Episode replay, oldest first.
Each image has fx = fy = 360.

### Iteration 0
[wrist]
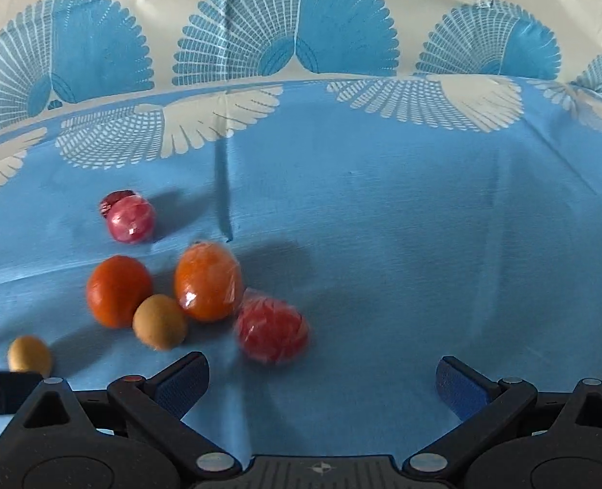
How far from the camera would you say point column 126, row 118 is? 343mm.
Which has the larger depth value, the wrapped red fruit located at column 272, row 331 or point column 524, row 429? The wrapped red fruit located at column 272, row 331.
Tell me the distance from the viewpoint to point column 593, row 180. 249mm.

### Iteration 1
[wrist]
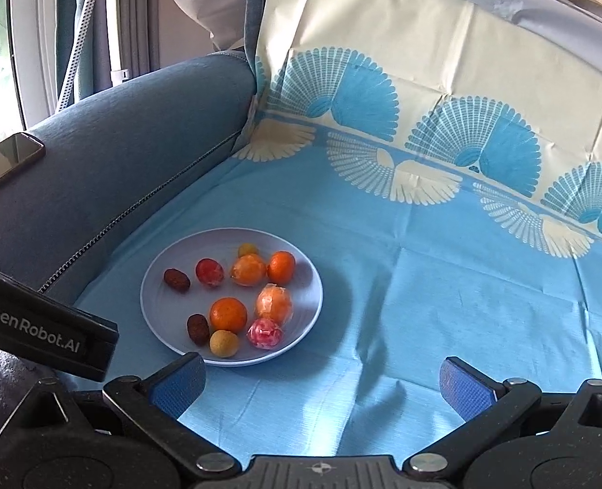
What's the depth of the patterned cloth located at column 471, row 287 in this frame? 437mm.
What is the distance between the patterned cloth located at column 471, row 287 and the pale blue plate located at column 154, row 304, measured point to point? 387mm.
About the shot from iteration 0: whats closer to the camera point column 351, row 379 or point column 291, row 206 Point column 351, row 379.
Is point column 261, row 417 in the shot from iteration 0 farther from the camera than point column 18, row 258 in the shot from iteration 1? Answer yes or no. No.
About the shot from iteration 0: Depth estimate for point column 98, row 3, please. 294mm.
